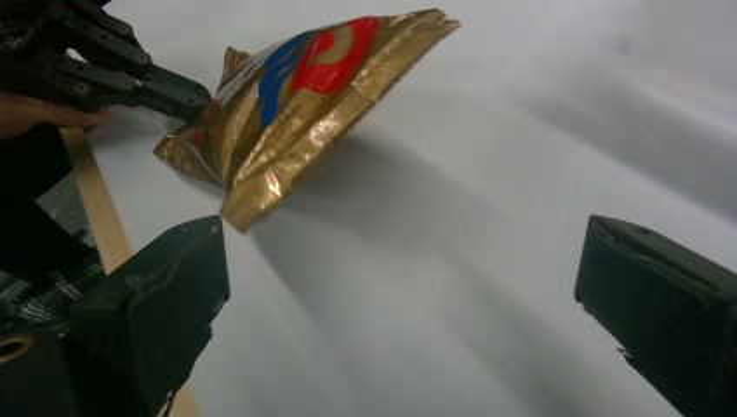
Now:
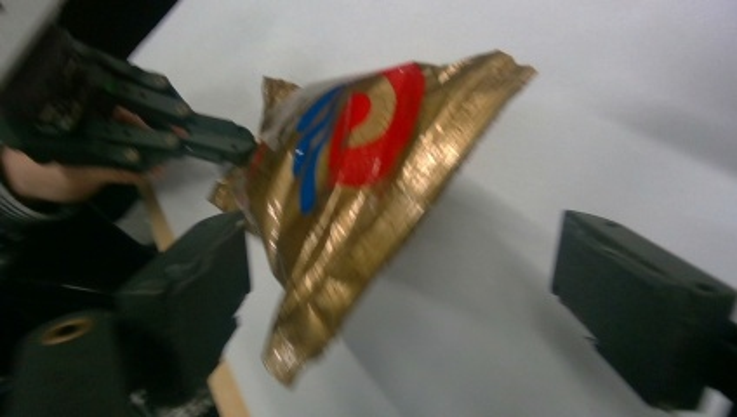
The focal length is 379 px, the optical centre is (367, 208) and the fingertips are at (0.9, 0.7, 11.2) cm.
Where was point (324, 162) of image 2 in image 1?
[287, 86]
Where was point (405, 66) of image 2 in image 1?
[363, 18]
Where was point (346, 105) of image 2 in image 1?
[314, 40]
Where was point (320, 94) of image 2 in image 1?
[290, 39]
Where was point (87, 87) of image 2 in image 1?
[46, 17]
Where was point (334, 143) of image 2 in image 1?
[299, 68]
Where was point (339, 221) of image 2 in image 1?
[297, 115]
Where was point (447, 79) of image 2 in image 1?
[395, 24]
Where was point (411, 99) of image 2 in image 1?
[366, 36]
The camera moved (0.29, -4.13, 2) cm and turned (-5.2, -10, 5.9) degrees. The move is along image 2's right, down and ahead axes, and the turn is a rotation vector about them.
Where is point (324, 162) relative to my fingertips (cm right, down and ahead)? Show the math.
Same point in image 1: (287, 86)
Lens distortion: small
Corrected for the turn = (287, 86) rotated by (5.2, 10, -5.9) degrees = (339, 56)
Disparity in y = 56 - 162 = -106 px
Pixels from centre = 56 - 208 = -152 px
Depth = (focal length * move down - pixels from centre * move ahead) / disparity = (379 * (-4.13) - (-152) * 2) / (-106) = (-1565.27 - (-304)) / (-106) = -1261.27 / (-106) = 11.9 cm
Right of the camera = (x - centre x) * depth / focal length = (324 - 367) * 11.9 / 379 = -1.4 cm
Down from the camera = (y - centre y) * depth / focal length = (162 - 208) * 11.9 / 379 = -1.4 cm
From the fingertips = (right, down, depth) - fingertips = (-1.4, -1.4, 11.9) - (0.9, 0.7, 11.2) = (-2.3, -2.1, 0.7) cm
Between the fingers? maybe
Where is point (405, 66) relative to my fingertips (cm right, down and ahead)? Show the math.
Same point in image 1: (363, 18)
Lens distortion: small
Corrected for the turn = (363, 18) rotated by (5.2, 10, -5.9) degrees = (408, -31)
Disparity in y = -31 - 66 = -97 px
Pixels from centre = -31 - 208 = -239 px
Depth = (focal length * move down - pixels from centre * move ahead) / disparity = (379 * (-4.13) - (-239) * 2) / (-97) = (-1565.27 - (-478)) / (-97) = -1087.27 / (-97) = 11.2 cm
Right of the camera = (x - centre x) * depth / focal length = (405 - 367) * 11.2 / 379 = 1.1 cm
Down from the camera = (y - centre y) * depth / focal length = (66 - 208) * 11.2 / 379 = -4.2 cm
From the fingertips = (right, down, depth) - fingertips = (1.1, -4.2, 11.2) - (0.9, 0.7, 11.2) = (0.2, -4.9, 0.0) cm
Between the fingers? no
